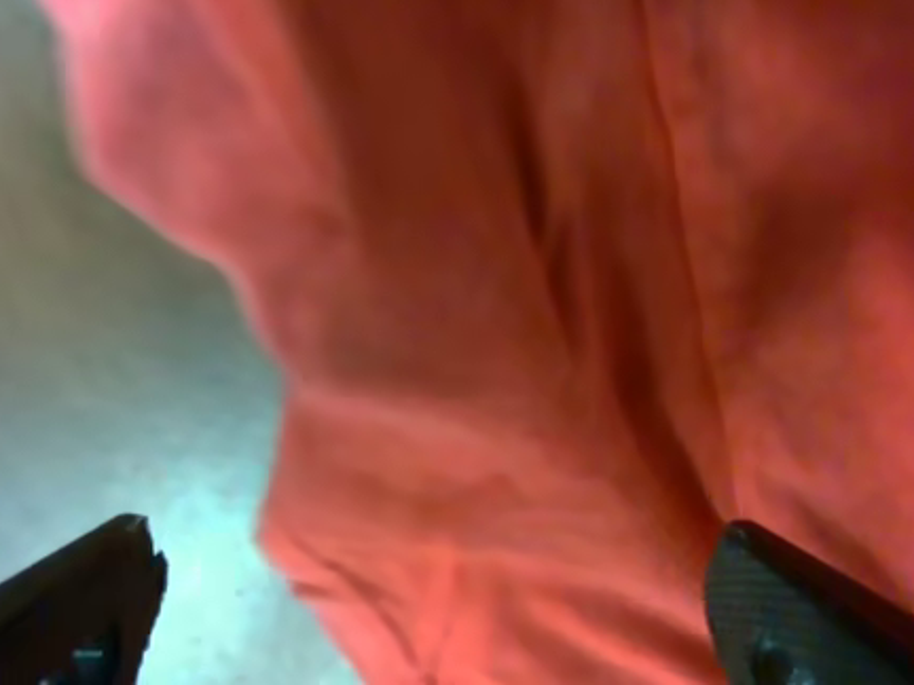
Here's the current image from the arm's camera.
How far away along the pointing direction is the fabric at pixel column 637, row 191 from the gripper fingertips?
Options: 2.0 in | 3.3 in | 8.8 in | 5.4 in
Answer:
2.0 in
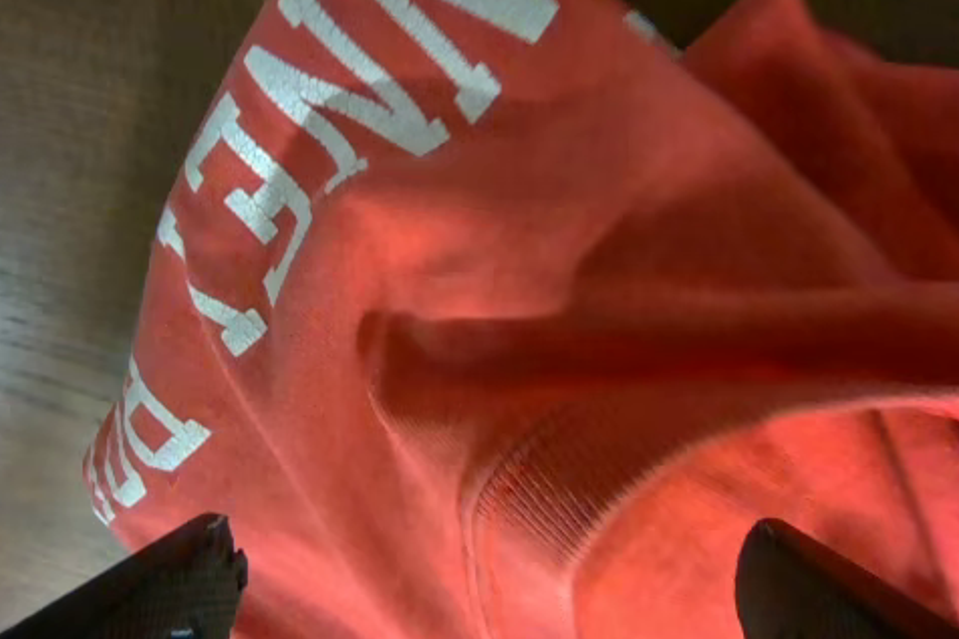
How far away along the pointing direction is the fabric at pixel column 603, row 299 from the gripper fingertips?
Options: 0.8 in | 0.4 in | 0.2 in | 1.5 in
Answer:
1.5 in
